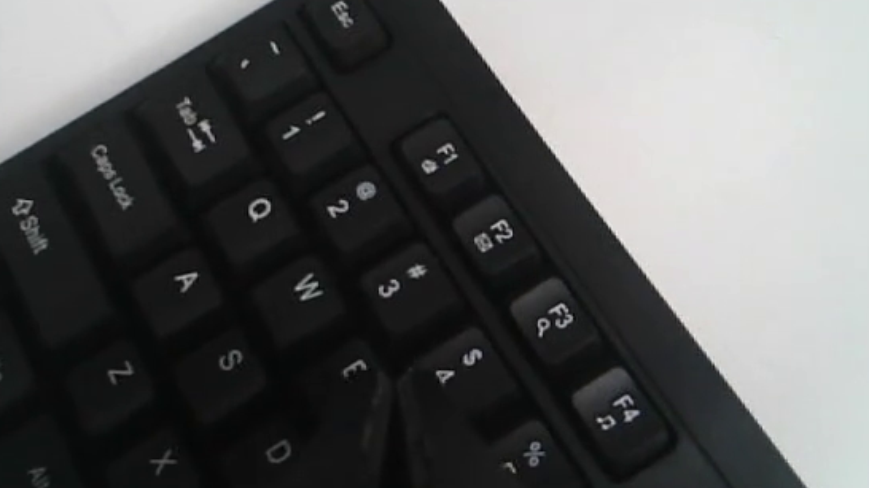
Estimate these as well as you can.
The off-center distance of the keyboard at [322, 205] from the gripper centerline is 13 mm left.
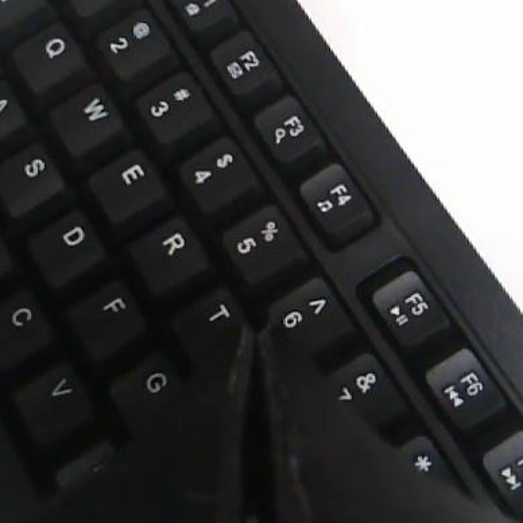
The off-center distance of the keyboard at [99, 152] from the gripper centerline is 35 mm left.
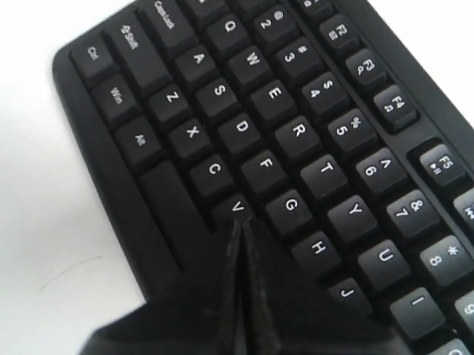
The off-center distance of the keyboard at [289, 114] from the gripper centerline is 20 mm right.
